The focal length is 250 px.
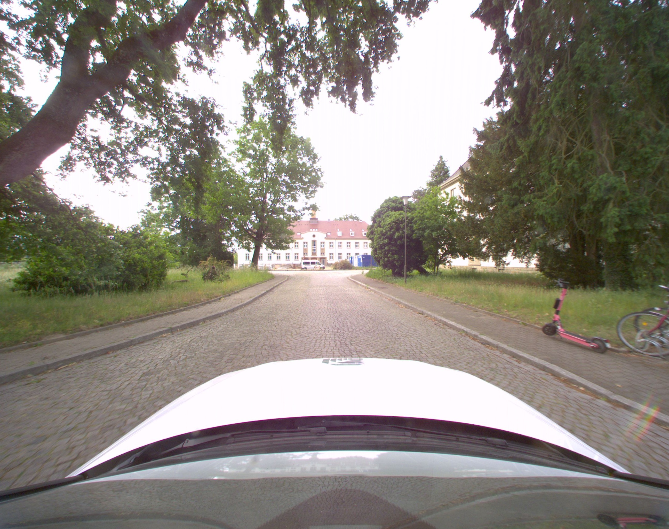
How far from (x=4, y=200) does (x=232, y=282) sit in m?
8.92

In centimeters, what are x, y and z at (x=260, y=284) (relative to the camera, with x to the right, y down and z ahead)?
(-578, 157, 1842)

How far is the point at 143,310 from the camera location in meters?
7.28

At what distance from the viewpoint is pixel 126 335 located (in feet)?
18.1

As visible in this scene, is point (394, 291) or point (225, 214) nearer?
point (394, 291)

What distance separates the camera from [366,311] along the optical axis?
26.1 ft

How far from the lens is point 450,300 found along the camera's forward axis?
970cm

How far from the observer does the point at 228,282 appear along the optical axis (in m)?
14.5

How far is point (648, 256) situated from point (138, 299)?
676 inches

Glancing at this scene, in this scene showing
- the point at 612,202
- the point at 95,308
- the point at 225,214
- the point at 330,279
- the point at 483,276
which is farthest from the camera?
the point at 225,214

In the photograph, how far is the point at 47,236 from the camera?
816cm

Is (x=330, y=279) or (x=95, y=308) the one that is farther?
(x=330, y=279)

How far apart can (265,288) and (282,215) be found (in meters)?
16.6

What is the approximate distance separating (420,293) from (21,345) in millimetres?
12394

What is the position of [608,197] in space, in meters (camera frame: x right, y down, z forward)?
(8.31, -1.99, 7.71)

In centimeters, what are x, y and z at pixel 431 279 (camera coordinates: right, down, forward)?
(526, 91, 1419)

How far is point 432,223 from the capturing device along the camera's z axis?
648 inches

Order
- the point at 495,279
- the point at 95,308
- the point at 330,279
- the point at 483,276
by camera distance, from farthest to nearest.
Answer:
the point at 330,279
the point at 483,276
the point at 495,279
the point at 95,308

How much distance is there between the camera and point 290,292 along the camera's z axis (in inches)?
549

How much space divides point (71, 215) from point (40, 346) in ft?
18.9

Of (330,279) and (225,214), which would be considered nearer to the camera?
(330,279)

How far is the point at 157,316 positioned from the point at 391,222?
1495 centimetres

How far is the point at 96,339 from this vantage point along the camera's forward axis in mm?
5296
